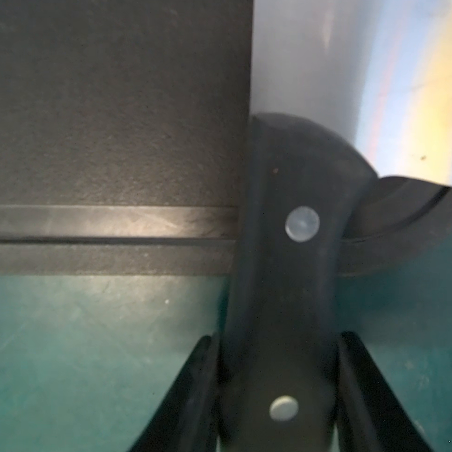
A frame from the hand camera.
vertical error from the tool axis to the blade located at 421,42, wrist view ... up: 8 cm
the blade located at 421,42 offset from gripper (L/R) ... right: 3 cm
depth at the blade located at 421,42 ... 7 cm
